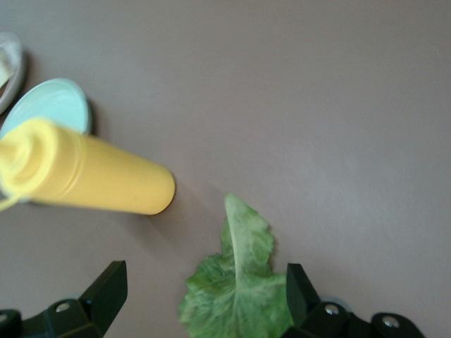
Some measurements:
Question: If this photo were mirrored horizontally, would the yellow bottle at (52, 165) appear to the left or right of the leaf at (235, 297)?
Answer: Right

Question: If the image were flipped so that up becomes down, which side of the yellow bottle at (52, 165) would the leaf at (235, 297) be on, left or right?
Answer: Right

